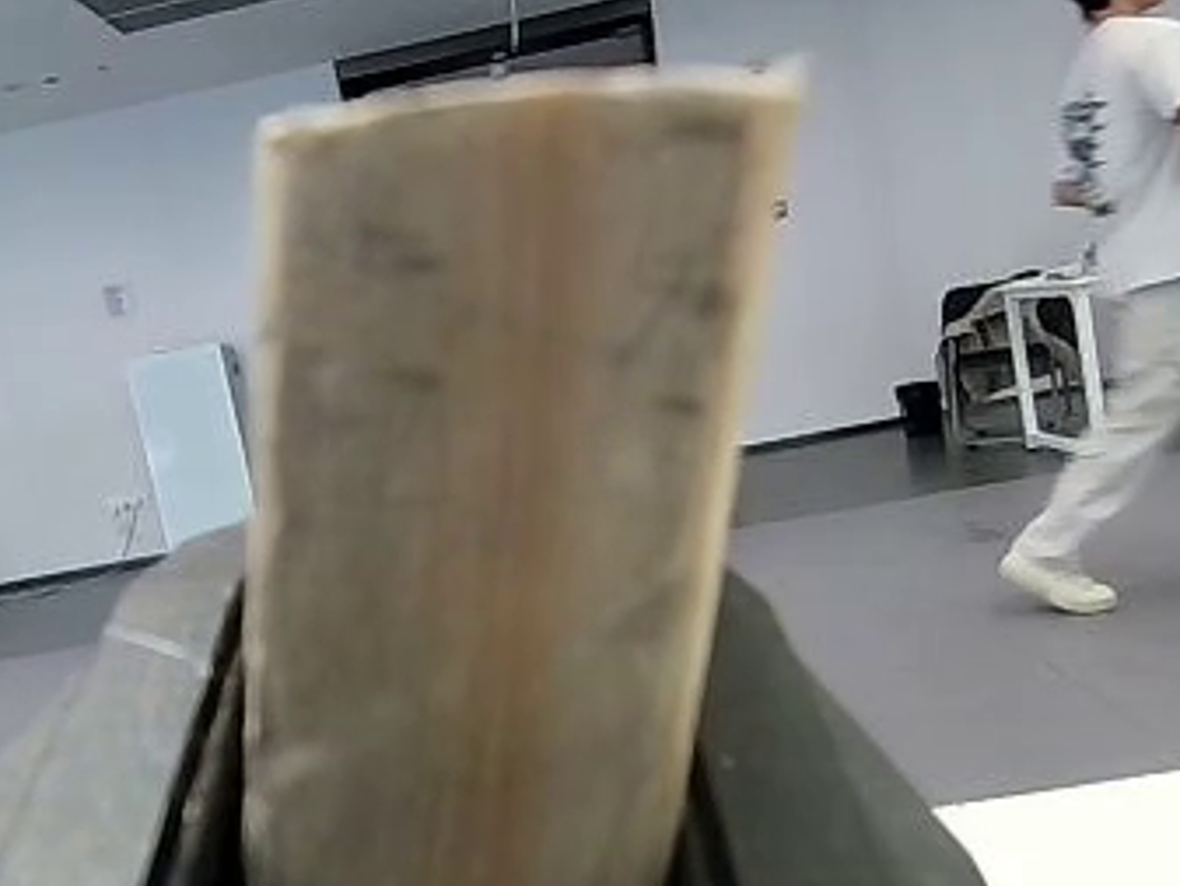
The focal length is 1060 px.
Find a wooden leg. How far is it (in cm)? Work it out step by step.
Location: (512, 278)
Edge pixels: (248, 655), (703, 669)
Size in the image = √((703 - 248)² + (669 - 655)²) = 455 px
Actual size ≈ 2.6 cm
Depth = focal length · actual size / size in the image = 1060 · 2.6 / 455 = 6.1 cm
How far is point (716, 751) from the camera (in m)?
0.062
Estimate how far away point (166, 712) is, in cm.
6.3
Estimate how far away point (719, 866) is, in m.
0.058
